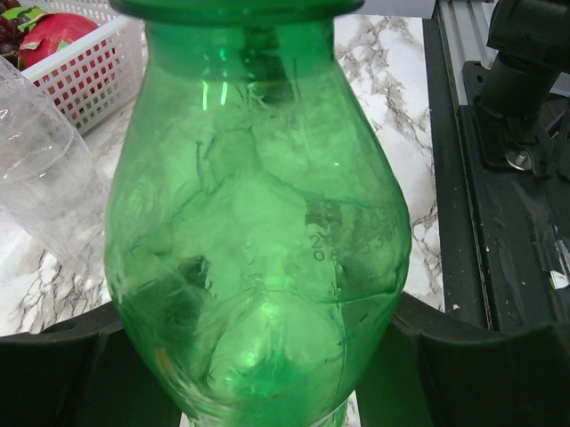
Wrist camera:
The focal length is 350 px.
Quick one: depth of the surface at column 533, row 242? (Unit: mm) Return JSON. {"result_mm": 298}
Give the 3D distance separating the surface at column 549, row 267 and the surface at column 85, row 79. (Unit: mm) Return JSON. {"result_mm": 468}
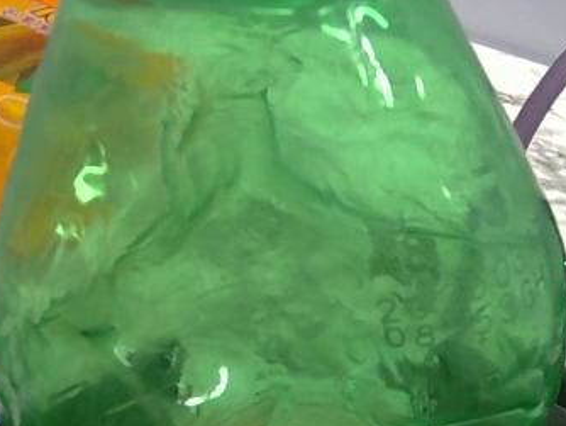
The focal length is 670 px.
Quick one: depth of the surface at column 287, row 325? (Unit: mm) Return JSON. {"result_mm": 49}
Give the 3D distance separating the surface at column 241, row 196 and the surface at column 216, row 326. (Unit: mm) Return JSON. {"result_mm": 10}
